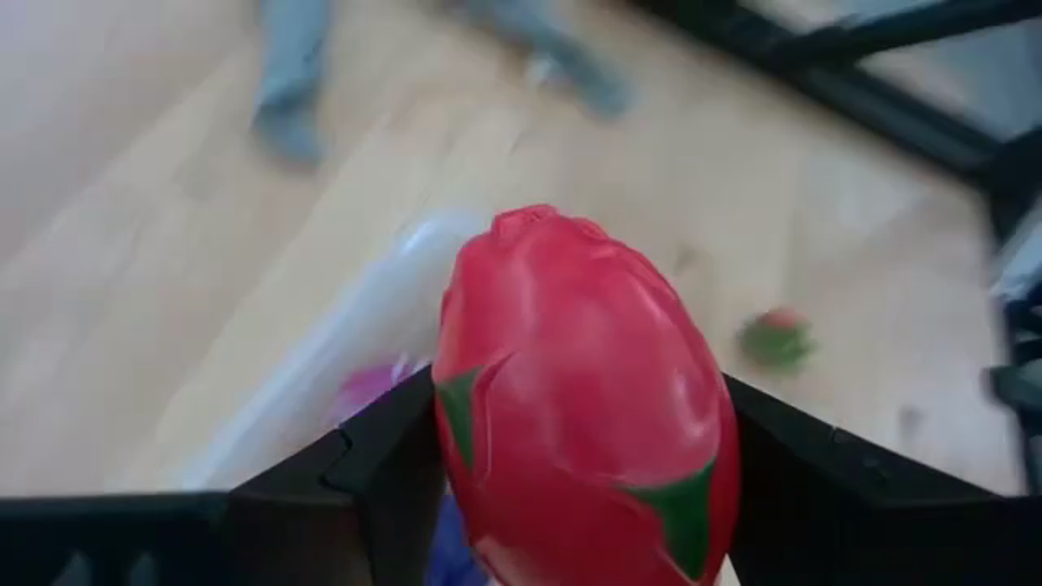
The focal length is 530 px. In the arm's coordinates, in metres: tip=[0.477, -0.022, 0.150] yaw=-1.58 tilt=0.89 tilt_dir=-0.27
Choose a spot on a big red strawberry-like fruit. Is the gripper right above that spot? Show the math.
Big red strawberry-like fruit: at (588, 430)
Where the gripper would land: (573, 389)
Error right in the image ≈ -0.012 m (as if seen from straight overhead; perspective puts the point's pixel right of the landing spot)
Error up in the image ≈ -0.018 m
Image right, in the arm's axes = (cos(yaw), sin(yaw)) = (cos(-1.58), sin(-1.58)) = (-0.009, -1.000)
Image up, in the arm's axes = (-sin(yaw), cos(yaw)) = (1.000, -0.009)
Move = error right * image right + error up * image up = -0.012 * (-0.009, -1.000) + (-0.018) * (1.000, -0.009) = (-0.018, 0.012) m
Goal = tip + move = (0.477, -0.022) + (-0.018, 0.012) = (0.459, -0.010) m
Length of the move = sqrt((-0.018)^2 + 0.012^2) = 0.022 m
Lined up (within 0.02 m)? 0.022 >= 0.02, so no
